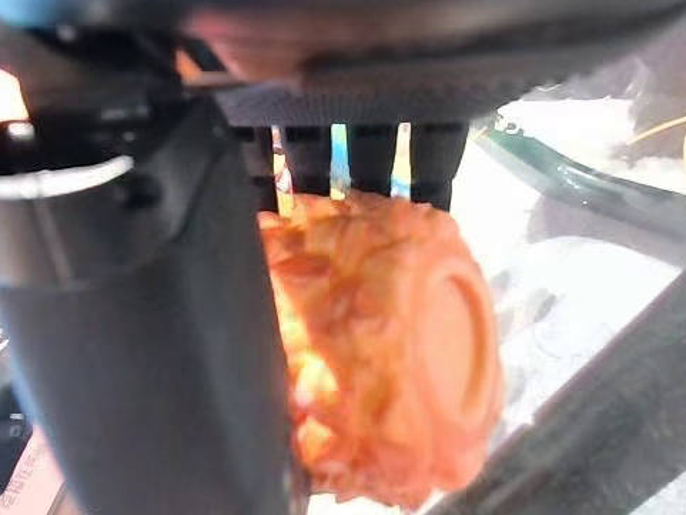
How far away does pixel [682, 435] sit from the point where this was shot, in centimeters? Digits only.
20.3
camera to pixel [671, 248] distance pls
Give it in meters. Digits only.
0.251
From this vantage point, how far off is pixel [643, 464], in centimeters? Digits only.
21.2
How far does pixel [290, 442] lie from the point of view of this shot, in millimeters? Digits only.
79
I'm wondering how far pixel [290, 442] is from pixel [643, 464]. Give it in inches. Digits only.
8.4
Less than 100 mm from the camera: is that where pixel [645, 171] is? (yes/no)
no
